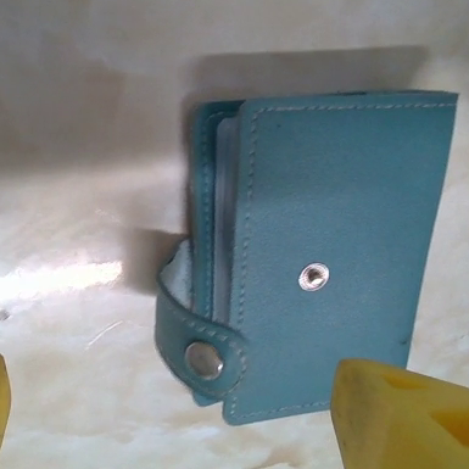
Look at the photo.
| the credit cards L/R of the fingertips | right |
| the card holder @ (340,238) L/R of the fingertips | right |
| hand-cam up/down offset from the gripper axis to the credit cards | up: 0.014 meters |
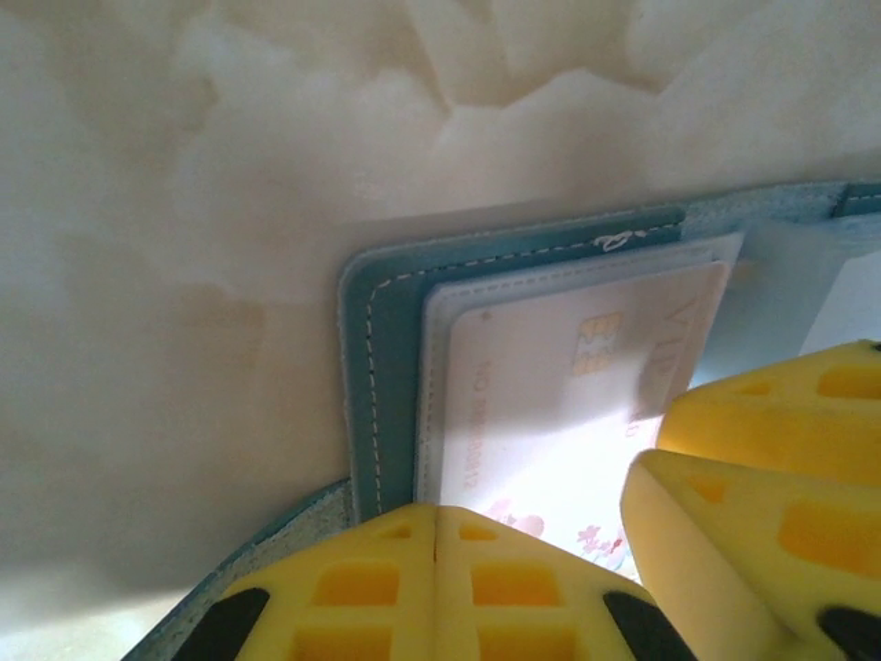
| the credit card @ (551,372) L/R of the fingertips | right |
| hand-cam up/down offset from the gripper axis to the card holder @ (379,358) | up: 0.034 meters |
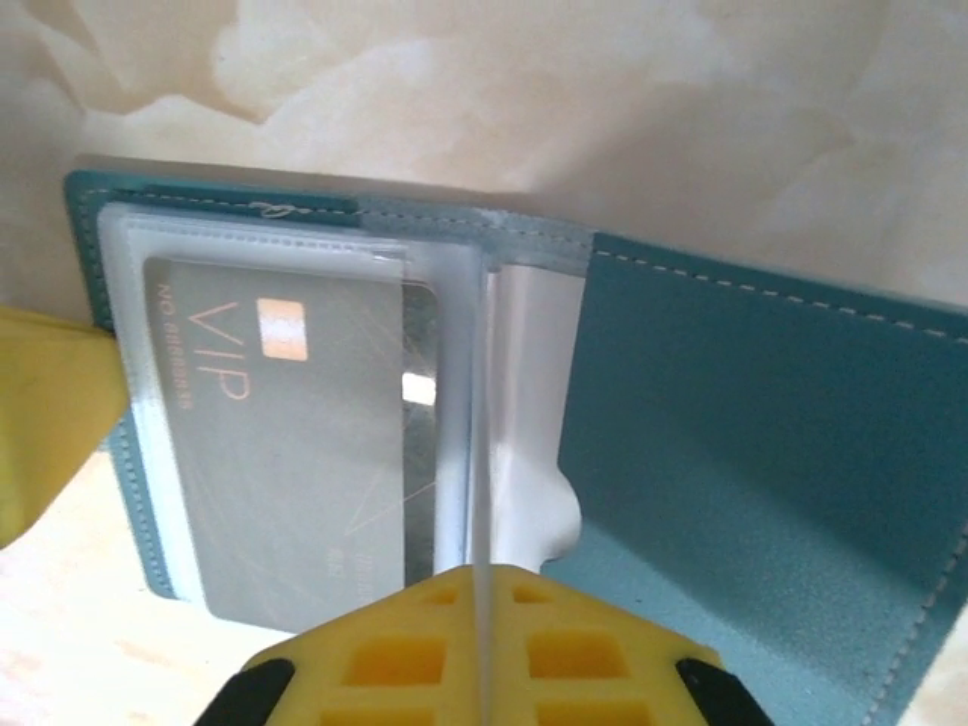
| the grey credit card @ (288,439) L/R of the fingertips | left |
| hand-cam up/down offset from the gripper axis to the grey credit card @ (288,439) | up: 0.011 meters |
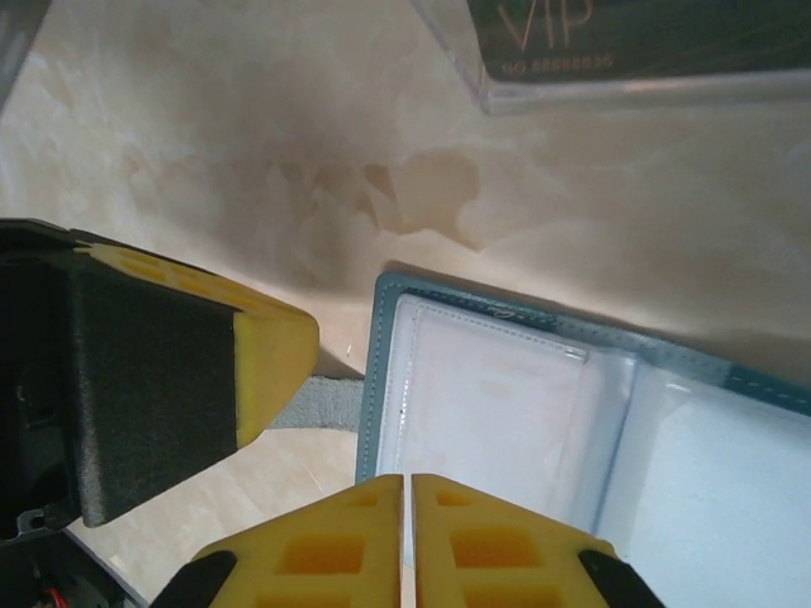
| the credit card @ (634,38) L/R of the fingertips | right |
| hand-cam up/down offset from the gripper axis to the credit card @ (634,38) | up: 0.078 meters |
